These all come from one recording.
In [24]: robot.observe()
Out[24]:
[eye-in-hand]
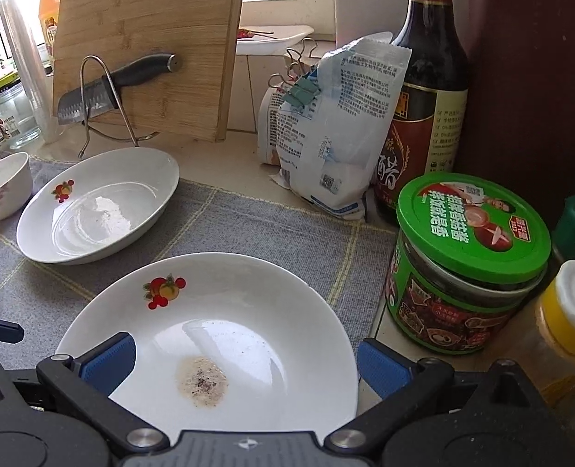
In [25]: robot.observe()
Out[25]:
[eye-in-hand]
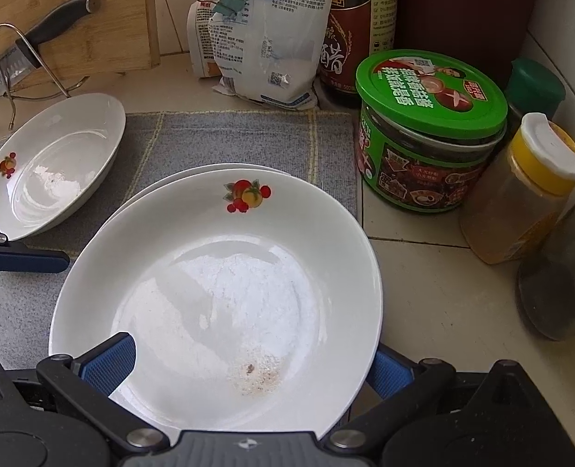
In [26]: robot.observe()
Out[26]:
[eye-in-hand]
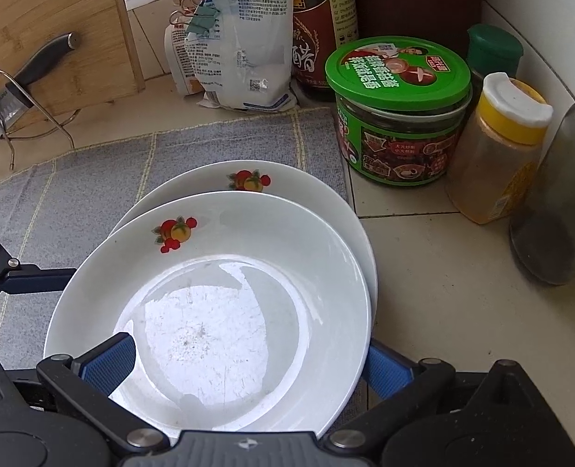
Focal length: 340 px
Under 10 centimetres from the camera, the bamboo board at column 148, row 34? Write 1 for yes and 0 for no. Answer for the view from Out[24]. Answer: 0
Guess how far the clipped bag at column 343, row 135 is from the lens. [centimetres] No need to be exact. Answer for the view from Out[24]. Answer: 26 centimetres
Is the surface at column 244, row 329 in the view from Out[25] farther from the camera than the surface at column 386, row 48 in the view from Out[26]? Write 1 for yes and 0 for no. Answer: 0
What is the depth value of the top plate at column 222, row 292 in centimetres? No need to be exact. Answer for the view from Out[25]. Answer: 18 centimetres
